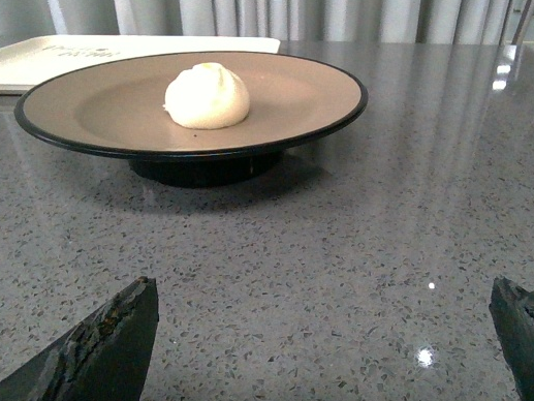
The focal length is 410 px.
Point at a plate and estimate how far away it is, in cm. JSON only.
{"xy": [101, 110], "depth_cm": 29.5}
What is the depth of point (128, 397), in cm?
8.6
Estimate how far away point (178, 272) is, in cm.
18.8
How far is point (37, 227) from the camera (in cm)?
21.9
